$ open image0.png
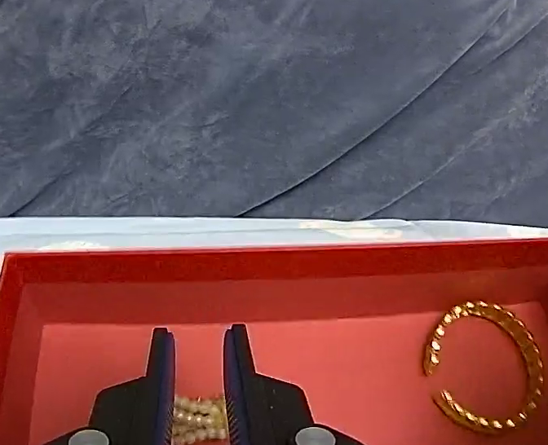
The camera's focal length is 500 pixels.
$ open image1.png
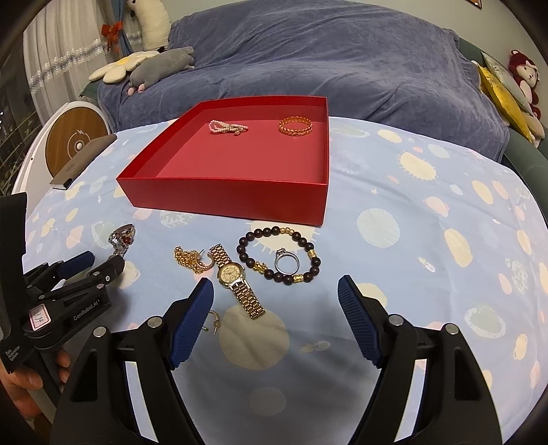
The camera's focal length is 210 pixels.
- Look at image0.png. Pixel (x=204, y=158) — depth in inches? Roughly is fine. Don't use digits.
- Twenty-five inches
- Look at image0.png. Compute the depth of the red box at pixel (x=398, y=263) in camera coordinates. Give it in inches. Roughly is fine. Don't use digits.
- Seven inches
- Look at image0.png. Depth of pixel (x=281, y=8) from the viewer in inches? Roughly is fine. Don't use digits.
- Twenty-two inches
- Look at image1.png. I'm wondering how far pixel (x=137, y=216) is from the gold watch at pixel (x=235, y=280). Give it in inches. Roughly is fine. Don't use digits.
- Six inches
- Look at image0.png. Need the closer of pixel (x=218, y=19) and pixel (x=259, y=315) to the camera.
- Pixel (x=259, y=315)
